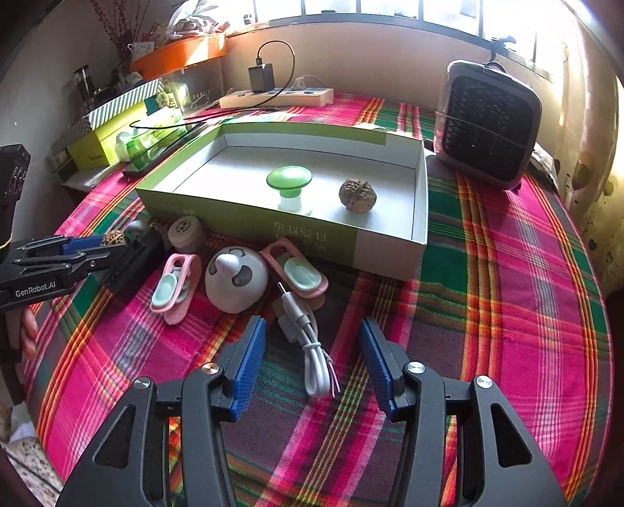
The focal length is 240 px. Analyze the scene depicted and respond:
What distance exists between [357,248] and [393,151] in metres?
0.144

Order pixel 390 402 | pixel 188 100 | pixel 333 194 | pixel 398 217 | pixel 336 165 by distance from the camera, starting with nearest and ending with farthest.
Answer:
pixel 390 402 < pixel 398 217 < pixel 333 194 < pixel 336 165 < pixel 188 100

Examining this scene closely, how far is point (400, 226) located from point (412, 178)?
0.245 ft

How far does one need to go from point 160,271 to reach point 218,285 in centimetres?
7.0

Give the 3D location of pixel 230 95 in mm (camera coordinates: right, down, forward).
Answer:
(-190, -394, 447)

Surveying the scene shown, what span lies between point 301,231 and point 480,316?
12.6 centimetres

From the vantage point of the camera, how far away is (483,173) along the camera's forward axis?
0.653 feet

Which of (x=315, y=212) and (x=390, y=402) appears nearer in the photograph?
(x=390, y=402)

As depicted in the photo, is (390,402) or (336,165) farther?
(336,165)

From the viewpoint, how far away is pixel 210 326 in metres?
0.131

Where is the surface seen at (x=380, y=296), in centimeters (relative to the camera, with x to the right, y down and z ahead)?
(4.2, 2.1, 13.8)

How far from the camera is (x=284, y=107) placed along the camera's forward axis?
0.393m

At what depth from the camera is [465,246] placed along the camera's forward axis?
0.157m

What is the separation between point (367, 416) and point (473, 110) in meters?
0.272

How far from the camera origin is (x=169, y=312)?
0.130 metres

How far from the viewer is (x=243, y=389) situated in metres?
0.076

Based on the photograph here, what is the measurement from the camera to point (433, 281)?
0.463ft

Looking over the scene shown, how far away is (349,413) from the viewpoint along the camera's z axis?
99mm

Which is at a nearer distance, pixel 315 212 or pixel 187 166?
pixel 315 212

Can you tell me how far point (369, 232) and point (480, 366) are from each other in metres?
0.103

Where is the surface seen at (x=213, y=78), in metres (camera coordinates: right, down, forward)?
(-0.270, -0.513, 0.487)

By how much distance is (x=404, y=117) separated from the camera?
34.9cm

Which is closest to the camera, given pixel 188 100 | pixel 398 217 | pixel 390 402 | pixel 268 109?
pixel 390 402
